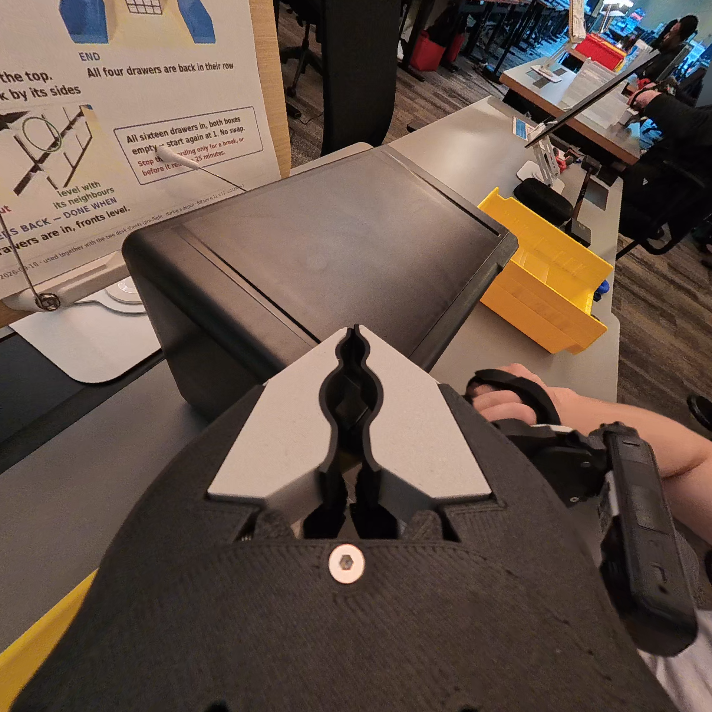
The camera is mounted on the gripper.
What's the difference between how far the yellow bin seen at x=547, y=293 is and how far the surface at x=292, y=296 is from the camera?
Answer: 32.2 centimeters
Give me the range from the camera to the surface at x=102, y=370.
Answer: 30.5 centimeters
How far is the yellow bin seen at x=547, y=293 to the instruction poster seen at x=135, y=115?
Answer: 53.8 centimeters
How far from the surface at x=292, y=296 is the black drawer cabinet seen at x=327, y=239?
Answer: 5.6 centimeters
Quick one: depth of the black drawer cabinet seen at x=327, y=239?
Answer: 19.1 centimeters
